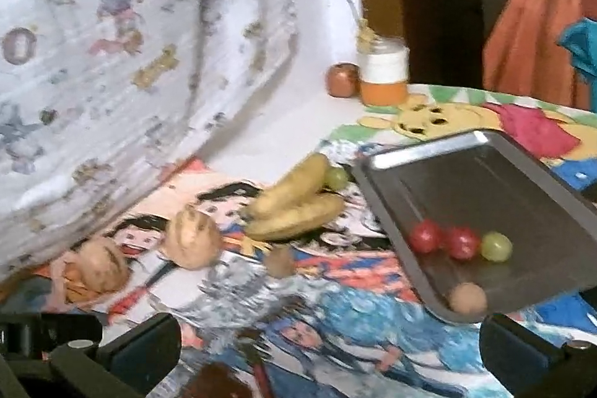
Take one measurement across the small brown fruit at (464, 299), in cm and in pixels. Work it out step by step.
Real size ≈ 2.8 cm
Endpoints: (448, 299), (487, 299)
Size in the image = 487 − 448 = 39 px
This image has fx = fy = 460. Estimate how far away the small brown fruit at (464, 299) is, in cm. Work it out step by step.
Depth = focal length × real size ÷ size in the image = 460 × 2.8 ÷ 39 = 33.0 cm
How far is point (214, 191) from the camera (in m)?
0.54
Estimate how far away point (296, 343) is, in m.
0.32
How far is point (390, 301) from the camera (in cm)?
35.6
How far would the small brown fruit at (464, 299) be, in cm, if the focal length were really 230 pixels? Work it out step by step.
Depth = focal length × real size ÷ size in the image = 230 × 2.8 ÷ 39 = 16.5 cm
